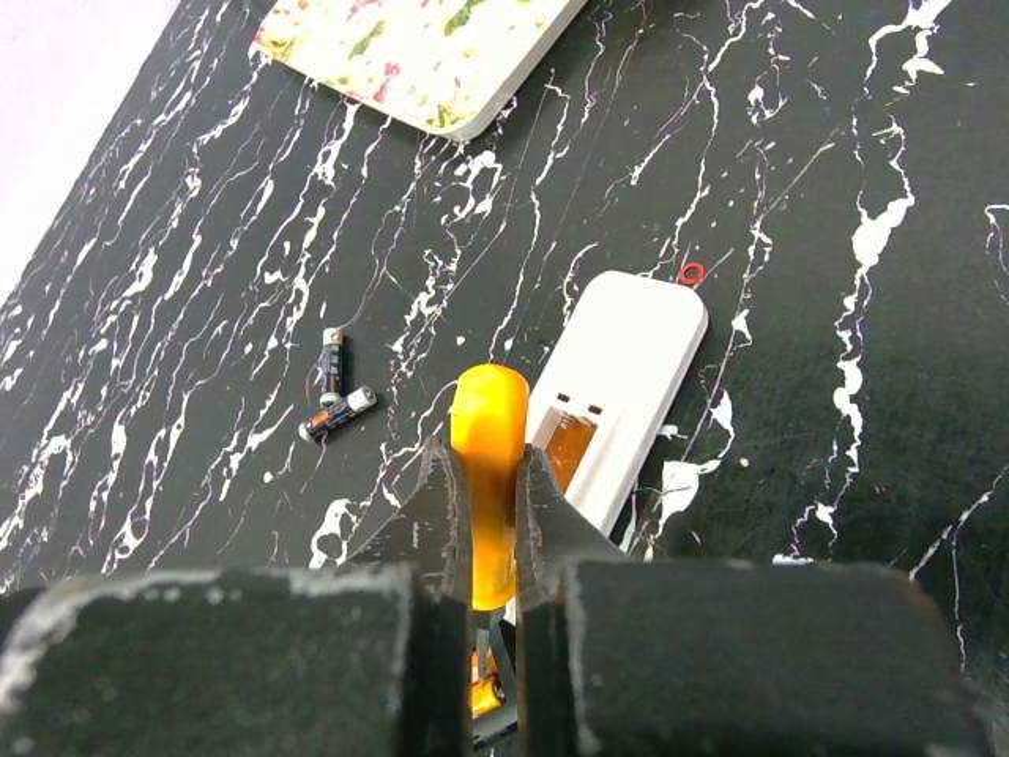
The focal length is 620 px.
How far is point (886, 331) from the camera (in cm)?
19.6
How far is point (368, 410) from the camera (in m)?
0.298
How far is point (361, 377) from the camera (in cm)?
30.8
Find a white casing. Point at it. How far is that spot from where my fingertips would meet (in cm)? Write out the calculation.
Where the fingertips would meet: at (503, 465), depth ≈ 14.9 cm
White casing: at (628, 343), depth ≈ 22.1 cm
Forward = object depth − fingertip depth = 22.1 − 14.9 = 7.2 cm
Right of the fingertips ≈ 4.4 cm
Down from the fingertips ≈ -3.4 cm
Total distance = √(forward² + right² + down²) = √(7.2² + 4.4² + (-3.4)²) = 9.1 cm
